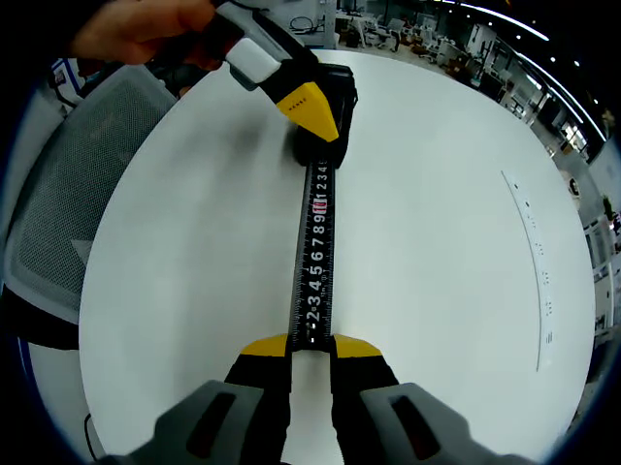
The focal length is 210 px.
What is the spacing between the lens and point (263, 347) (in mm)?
87

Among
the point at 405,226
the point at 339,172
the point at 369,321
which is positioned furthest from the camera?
the point at 339,172

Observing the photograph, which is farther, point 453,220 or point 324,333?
point 453,220

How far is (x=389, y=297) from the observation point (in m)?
0.137

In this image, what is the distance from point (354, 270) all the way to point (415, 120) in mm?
238

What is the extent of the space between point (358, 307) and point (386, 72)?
0.466 metres

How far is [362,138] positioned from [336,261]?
5.68 inches

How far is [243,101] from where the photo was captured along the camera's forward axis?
9.53 inches

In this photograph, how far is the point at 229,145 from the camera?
7.79 inches

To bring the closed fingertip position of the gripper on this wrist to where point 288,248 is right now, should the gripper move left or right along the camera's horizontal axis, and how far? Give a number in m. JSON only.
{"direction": "left", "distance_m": 0.023}

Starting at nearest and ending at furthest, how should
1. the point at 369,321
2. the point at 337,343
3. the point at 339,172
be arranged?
the point at 337,343 < the point at 369,321 < the point at 339,172

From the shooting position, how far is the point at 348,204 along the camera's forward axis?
167 millimetres

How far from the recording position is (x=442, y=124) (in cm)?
23.5

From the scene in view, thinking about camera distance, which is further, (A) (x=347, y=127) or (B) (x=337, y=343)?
(A) (x=347, y=127)

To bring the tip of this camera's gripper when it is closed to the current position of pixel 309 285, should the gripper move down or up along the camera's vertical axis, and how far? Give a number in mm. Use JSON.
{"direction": "up", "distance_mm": 34}

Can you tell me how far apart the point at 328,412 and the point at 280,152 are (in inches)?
8.94

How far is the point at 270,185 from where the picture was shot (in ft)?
0.570

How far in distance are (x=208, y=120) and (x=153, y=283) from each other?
8.75 inches

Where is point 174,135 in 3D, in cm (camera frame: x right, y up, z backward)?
(-19.9, 14.9, -21.6)

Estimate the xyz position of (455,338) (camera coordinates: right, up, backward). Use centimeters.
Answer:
(11.4, -8.0, -12.2)

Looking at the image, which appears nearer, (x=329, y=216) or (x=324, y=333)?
(x=324, y=333)

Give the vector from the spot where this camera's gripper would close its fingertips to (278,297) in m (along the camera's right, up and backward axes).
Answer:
(-0.028, 0.021, -0.011)

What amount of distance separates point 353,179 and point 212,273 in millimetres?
143

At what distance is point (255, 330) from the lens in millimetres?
127

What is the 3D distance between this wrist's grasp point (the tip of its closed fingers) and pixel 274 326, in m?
0.031

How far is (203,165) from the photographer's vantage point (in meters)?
0.187

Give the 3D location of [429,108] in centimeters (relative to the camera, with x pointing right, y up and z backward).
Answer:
(19.4, 22.1, -25.4)
